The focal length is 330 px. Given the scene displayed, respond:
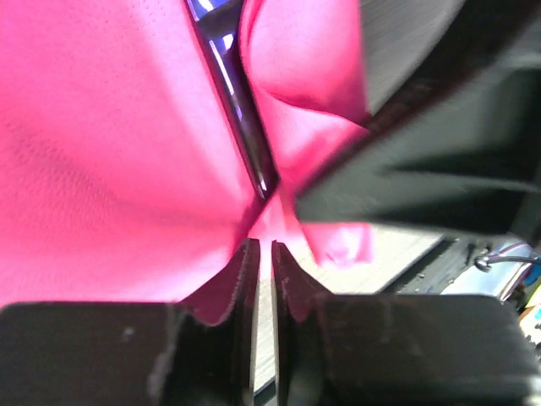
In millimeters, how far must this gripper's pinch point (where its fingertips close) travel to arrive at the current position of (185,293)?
48

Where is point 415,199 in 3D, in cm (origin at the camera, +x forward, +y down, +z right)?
(12.4, -0.2, 5.4)

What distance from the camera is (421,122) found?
0.103m

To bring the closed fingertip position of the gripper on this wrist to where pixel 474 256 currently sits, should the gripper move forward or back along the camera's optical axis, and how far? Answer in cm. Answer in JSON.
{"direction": "forward", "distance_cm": 26.8}

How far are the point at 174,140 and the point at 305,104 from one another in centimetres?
4.9

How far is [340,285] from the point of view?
10.20 inches

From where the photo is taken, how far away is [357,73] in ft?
0.417

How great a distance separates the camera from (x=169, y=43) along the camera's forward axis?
0.099 meters

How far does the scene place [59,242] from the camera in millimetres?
112

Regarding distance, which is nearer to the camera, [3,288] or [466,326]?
[466,326]

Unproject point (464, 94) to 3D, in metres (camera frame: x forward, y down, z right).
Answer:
(0.093, -0.031, 0.055)

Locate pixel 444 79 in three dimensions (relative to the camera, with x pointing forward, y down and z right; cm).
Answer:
(9.9, -3.7, 5.2)

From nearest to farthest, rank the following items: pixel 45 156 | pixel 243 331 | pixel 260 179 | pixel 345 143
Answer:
pixel 243 331
pixel 45 156
pixel 345 143
pixel 260 179

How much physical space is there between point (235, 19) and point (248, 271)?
0.080m

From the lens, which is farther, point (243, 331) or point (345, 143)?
point (345, 143)

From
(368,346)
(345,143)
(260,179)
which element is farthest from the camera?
(260,179)

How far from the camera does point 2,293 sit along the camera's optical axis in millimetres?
110

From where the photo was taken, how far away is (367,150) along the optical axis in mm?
112

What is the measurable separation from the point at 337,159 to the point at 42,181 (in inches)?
3.78

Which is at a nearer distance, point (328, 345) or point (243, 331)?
point (328, 345)

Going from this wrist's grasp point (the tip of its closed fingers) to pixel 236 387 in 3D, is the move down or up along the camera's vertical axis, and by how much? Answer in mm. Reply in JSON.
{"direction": "down", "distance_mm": 19}

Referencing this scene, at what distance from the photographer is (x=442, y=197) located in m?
0.123

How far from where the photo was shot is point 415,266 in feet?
1.138

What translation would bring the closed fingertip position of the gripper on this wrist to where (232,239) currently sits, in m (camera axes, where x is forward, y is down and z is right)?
(0.011, -0.001, -0.015)

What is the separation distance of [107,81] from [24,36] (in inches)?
0.81

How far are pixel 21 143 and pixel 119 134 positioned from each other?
0.026 meters

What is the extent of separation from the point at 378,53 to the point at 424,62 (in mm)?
43
